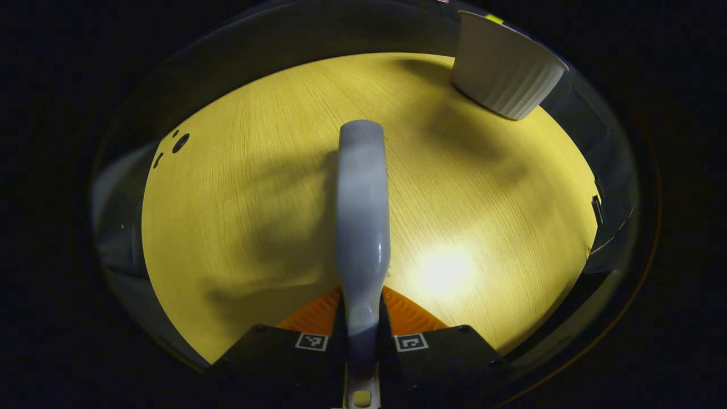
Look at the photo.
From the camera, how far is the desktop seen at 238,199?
0.171 meters
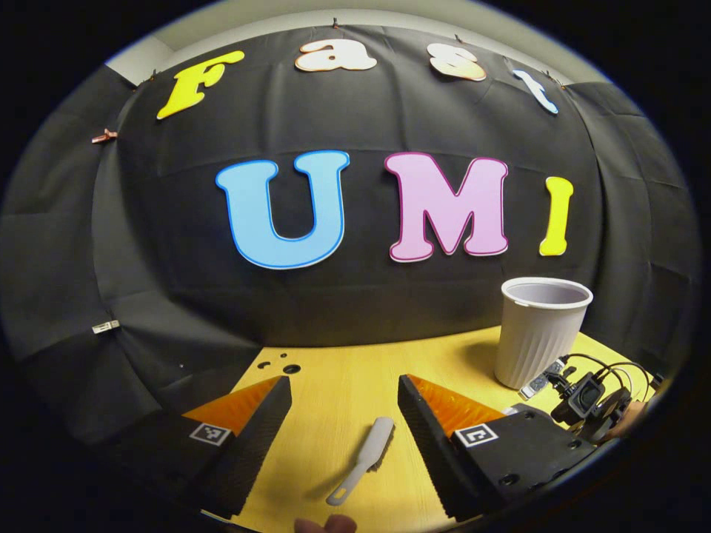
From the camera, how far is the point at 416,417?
0.096 meters
